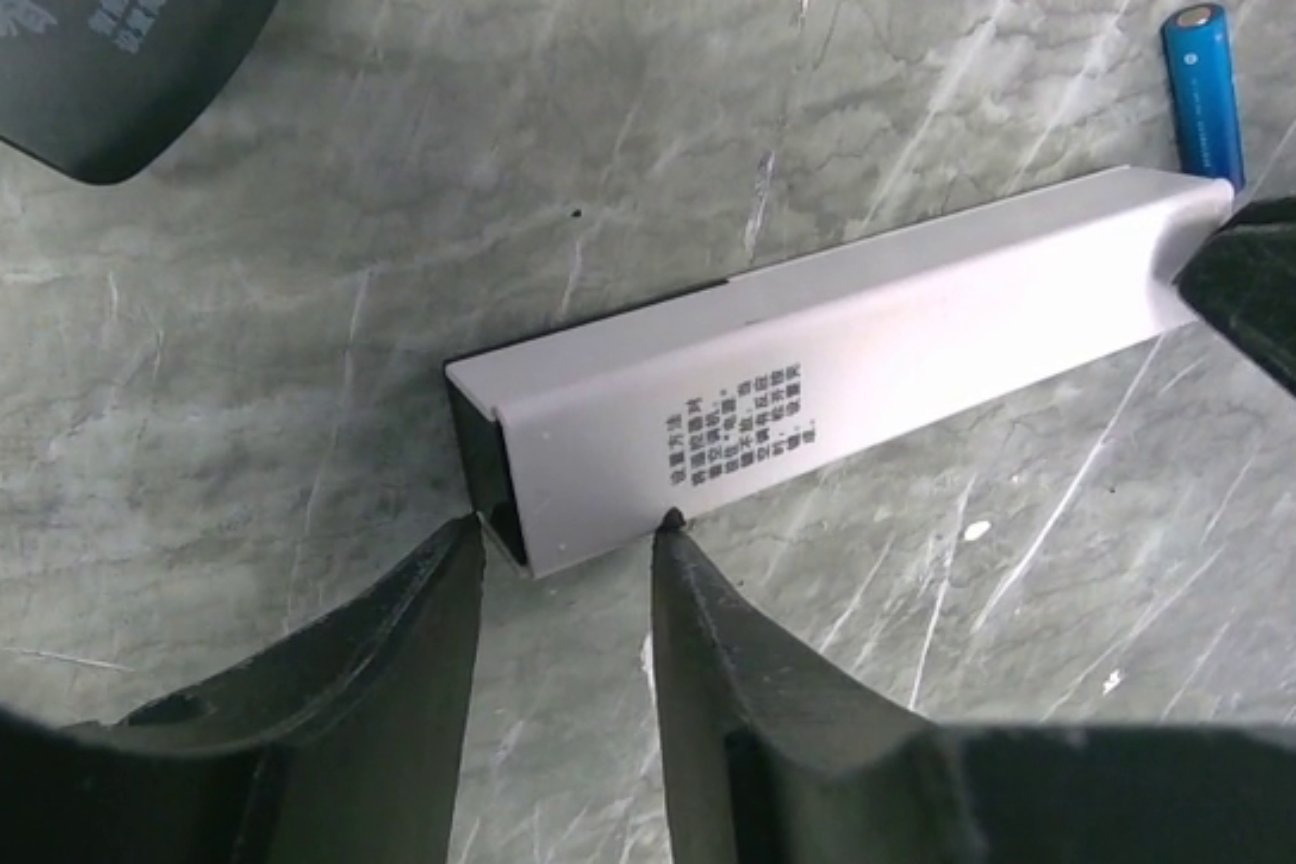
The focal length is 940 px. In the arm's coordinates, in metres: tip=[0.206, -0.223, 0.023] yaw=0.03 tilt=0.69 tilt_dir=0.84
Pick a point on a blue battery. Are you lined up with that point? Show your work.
Blue battery: pixel (1194, 34)
Spot straight below the gripper: (564, 542)
Error right in the picture ≈ 0.139 m
Error up in the picture ≈ 0.077 m
Picture right, in the arm's axes = (cos(yaw), sin(yaw)) = (cos(0.03), sin(0.03)) = (1.000, 0.030)
Picture up, in the arm's axes = (-sin(yaw), cos(yaw)) = (-0.030, 1.000)
Move = error right · picture right + error up · picture up = 0.139 · (1.000, 0.030) + 0.077 · (-0.030, 1.000) = (0.137, 0.081) m
New position = tip + move = (0.206, -0.223) + (0.137, 0.081) = (0.343, -0.142) m
Length of the move = √(0.137² + 0.081²) = 0.159 m
Lined up (within 0.02 m)? 0.159 ≥ 0.02, so no
